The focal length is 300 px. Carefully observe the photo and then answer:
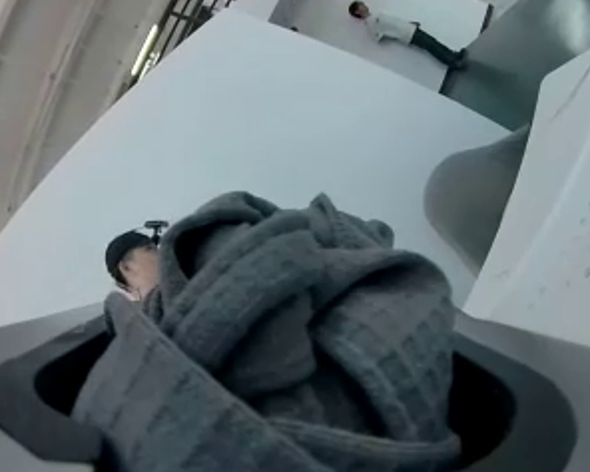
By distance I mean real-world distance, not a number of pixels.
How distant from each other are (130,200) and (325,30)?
140.94 inches

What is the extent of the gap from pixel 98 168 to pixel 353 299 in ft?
5.882

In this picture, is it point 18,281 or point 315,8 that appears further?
point 315,8

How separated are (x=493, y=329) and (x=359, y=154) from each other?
128.5 cm

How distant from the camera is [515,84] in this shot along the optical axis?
6.673ft

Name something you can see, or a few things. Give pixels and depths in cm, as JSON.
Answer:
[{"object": "grey garment", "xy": [278, 383], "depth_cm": 8.0}]

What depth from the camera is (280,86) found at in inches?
52.84

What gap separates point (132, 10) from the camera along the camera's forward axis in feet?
12.747

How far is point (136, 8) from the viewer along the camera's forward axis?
3893 millimetres

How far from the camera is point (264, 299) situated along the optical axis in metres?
0.080

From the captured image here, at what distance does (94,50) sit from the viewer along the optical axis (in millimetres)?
3856

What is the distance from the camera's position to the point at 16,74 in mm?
3030

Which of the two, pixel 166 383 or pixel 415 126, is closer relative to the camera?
pixel 166 383

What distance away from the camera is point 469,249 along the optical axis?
85.9cm

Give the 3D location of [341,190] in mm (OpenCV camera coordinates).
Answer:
(204, -194, 1294)

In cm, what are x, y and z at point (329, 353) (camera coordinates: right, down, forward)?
(1.0, 3.2, 8.4)

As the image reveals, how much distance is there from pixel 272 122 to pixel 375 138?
0.490 meters

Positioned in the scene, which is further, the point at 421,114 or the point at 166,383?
the point at 421,114
